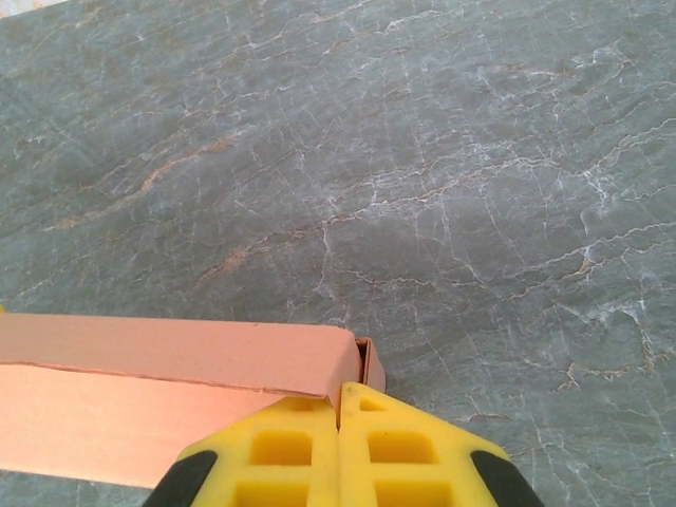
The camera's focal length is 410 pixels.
Before approaching the paper box at x=107, y=396, how far must I move horizontally and vertically to be lined up?
=> The move is 5.4 centimeters to the left and 0.2 centimeters up.
